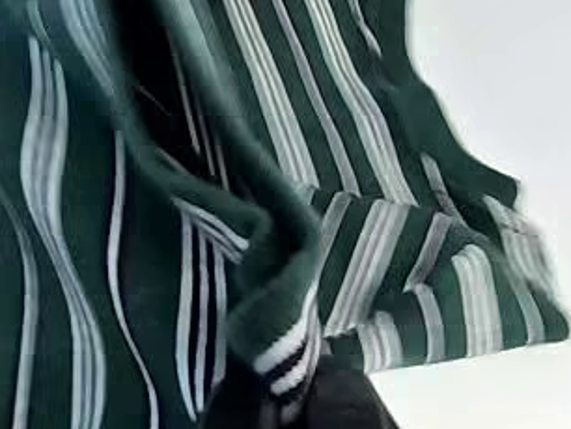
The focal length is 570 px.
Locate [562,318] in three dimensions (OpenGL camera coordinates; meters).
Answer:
(0.108, -0.040, -0.213)

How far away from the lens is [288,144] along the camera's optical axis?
0.805ft

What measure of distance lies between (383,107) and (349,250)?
90 millimetres

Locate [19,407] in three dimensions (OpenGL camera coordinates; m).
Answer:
(-0.084, -0.061, -0.176)

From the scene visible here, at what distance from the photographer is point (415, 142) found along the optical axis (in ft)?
0.859

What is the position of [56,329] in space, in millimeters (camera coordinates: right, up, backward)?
(-75, -38, -186)

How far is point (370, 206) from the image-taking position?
23.1cm

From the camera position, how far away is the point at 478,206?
0.236m

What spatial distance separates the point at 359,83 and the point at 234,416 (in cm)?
22.9

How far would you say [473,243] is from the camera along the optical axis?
0.716 feet

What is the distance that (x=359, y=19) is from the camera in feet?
0.982

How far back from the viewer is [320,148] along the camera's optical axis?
25.1 cm

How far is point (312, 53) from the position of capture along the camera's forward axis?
0.922 ft

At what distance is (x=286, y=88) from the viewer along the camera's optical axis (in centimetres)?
26.6
